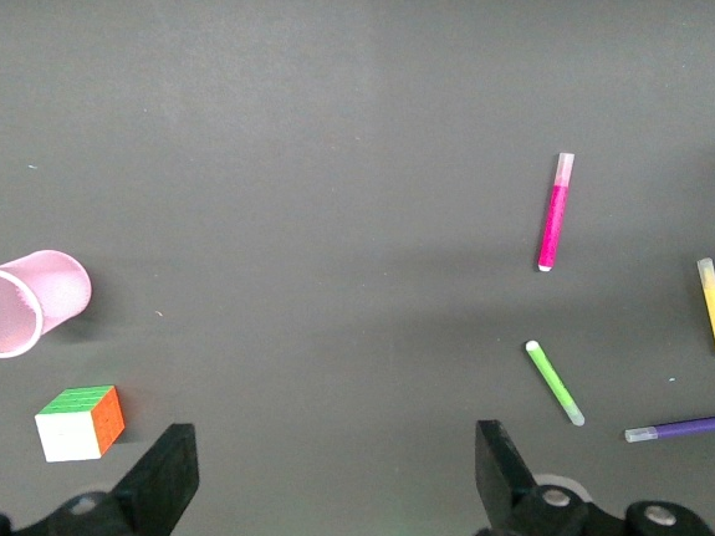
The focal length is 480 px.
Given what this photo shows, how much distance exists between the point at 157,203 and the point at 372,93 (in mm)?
261

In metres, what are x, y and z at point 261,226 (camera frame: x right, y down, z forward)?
(-0.106, -0.046, 0.538)

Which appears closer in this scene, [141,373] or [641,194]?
[641,194]

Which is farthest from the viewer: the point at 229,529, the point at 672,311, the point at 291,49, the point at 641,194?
the point at 229,529

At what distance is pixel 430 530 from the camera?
0.645 m

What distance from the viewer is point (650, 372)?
1.921 ft

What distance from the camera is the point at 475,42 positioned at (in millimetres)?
489

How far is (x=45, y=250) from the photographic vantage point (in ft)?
1.778

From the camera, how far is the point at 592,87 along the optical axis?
1.641 ft

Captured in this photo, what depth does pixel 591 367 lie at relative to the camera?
1.914 ft

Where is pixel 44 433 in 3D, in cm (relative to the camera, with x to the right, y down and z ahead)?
(-34.6, 18.2, 53.3)

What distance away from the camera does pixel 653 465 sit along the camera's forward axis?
0.620m

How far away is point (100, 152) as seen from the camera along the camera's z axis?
1.693 feet

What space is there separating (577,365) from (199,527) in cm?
53.5

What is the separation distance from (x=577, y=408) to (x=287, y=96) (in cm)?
50.1

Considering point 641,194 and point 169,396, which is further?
point 169,396

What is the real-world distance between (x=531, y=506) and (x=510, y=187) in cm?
46.7
